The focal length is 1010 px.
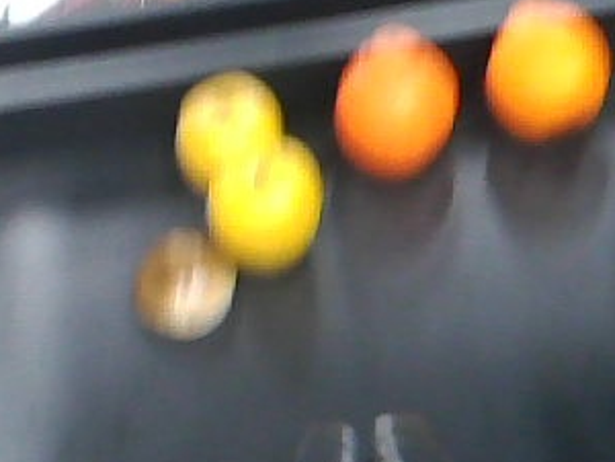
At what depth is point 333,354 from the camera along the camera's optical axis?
669mm

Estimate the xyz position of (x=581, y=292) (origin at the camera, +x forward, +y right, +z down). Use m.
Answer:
(0.684, 0.188, 0.042)

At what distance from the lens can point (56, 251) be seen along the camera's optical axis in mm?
775

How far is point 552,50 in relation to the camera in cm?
75.3

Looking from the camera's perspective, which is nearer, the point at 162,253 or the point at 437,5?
the point at 162,253

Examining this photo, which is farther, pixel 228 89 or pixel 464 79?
pixel 464 79

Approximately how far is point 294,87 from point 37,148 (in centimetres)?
21.5

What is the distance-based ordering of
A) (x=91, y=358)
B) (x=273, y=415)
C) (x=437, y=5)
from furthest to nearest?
1. (x=437, y=5)
2. (x=91, y=358)
3. (x=273, y=415)

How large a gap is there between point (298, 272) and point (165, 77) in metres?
0.204

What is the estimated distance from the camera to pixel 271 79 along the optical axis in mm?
828

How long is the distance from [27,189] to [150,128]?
110 mm

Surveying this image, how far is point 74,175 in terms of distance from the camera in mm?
842

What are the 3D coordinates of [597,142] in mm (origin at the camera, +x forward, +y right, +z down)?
(797, 231, -70)

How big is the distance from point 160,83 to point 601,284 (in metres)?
0.377

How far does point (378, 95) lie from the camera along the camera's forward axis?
0.751 metres

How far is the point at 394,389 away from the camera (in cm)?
64.3

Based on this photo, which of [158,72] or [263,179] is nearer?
[263,179]

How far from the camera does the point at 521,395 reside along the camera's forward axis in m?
0.627

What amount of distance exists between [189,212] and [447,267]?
0.692 feet

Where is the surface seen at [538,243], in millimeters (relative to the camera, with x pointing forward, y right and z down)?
(723, 167, 9)

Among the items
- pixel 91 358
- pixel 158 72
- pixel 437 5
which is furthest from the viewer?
pixel 437 5

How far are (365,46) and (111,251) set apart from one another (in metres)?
0.257

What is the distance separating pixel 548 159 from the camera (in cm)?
78.9
